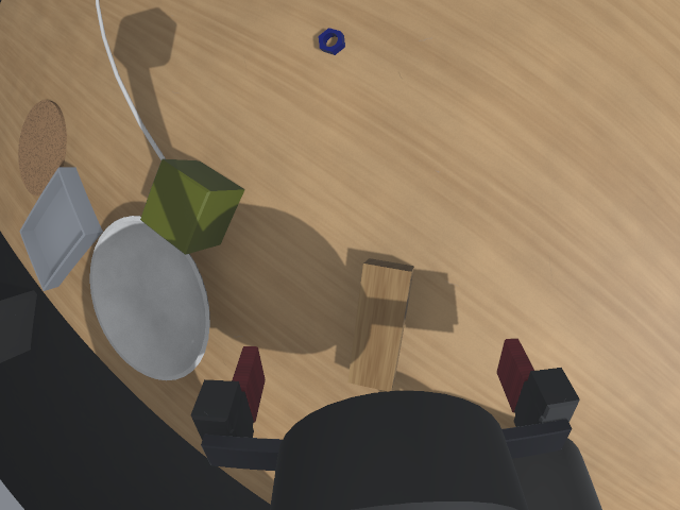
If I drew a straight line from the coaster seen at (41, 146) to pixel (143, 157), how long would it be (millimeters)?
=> 135
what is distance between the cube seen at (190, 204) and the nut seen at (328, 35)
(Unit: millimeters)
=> 117
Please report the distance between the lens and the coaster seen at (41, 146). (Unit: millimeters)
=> 272
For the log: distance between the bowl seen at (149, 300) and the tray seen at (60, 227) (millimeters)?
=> 118
